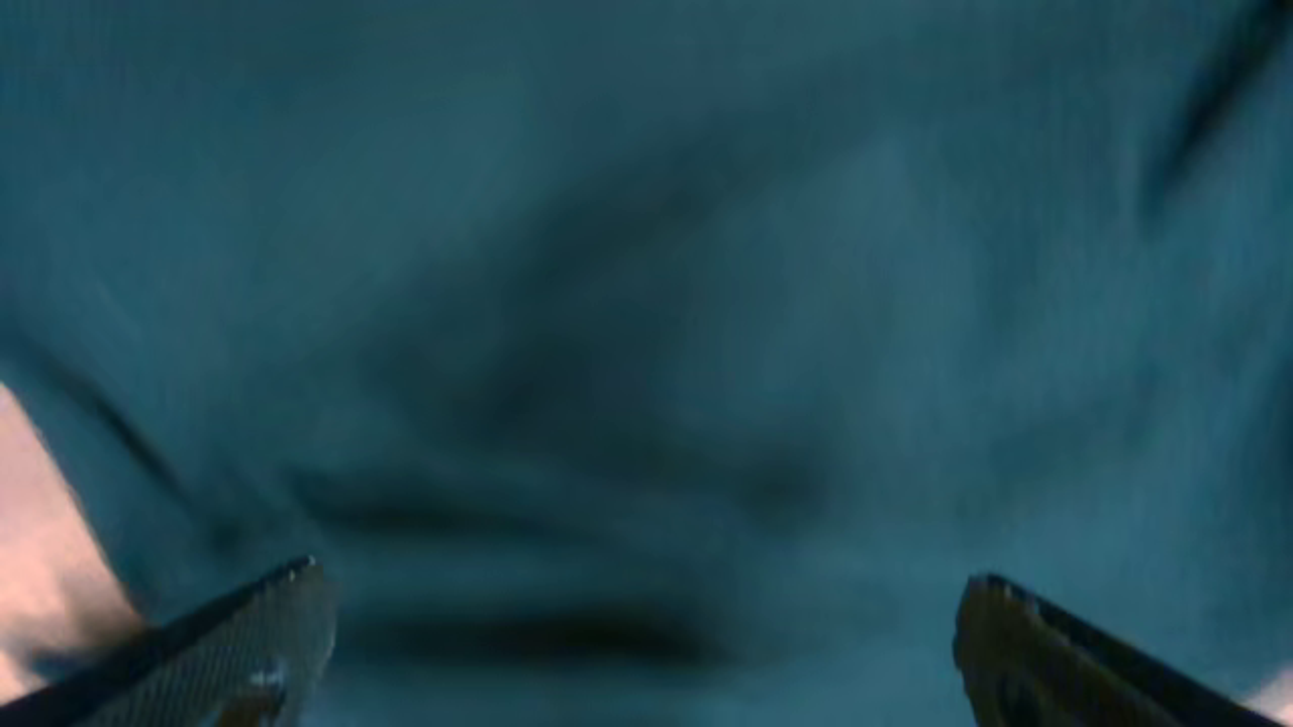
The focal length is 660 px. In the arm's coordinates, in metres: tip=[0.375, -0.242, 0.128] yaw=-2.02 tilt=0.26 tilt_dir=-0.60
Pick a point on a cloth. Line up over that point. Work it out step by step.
Cloth: pixel (675, 322)
Going straight down, the gripper lands at: (630, 386)
Offset right in the image ≈ 0.015 m
Offset up in the image ≈ 0.023 m
Image right, in the arm's axes = (cos(yaw), sin(yaw)) = (cos(-2.02), sin(-2.02)) = (-0.434, -0.901)
Image up, in the arm's axes = (-sin(yaw), cos(yaw)) = (0.901, -0.434)
Move = offset right · image right + offset up · image up = 0.015 · (-0.434, -0.901) + 0.023 · (0.901, -0.434) = (0.014, -0.023) m
Goal = tip + move = (0.375, -0.242) + (0.014, -0.023) = (0.389, -0.265) m
Distance to move = √(0.014² + (-0.023)²) = 0.027 m
Already lined up (within 0.02 m)? 0.027 ≥ 0.02, so no
